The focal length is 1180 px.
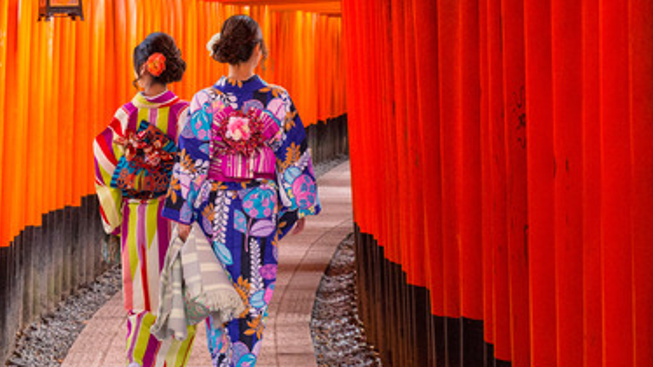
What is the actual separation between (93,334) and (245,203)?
10.5 ft

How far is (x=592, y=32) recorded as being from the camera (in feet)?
11.6

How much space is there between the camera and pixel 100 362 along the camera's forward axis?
296 inches

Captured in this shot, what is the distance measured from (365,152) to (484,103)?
12.5 feet

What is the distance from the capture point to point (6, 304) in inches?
294

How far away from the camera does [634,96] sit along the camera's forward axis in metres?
3.18

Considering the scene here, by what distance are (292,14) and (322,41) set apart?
2.70 m

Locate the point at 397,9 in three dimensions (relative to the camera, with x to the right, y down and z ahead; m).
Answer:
(0.38, -0.94, 6.51)

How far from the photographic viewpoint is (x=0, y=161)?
694 cm

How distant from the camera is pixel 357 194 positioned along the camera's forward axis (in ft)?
29.9

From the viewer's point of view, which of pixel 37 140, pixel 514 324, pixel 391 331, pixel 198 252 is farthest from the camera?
pixel 37 140

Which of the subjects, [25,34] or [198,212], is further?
[25,34]

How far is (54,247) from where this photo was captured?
9.59m

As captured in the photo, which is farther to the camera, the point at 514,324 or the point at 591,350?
the point at 514,324

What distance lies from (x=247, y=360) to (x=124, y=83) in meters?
6.15

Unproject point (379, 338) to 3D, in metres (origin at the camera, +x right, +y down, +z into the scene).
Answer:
(0.34, 1.01, 7.81)

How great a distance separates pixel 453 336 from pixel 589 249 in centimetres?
191

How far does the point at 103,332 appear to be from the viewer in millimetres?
8606

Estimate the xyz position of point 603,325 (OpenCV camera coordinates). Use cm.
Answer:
(77, 40, 341)

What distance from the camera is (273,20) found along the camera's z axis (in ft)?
62.4

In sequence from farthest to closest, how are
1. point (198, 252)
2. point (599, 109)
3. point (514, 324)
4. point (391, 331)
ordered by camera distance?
1. point (391, 331)
2. point (198, 252)
3. point (514, 324)
4. point (599, 109)

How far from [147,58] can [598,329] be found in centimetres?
359

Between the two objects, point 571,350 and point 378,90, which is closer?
point 571,350
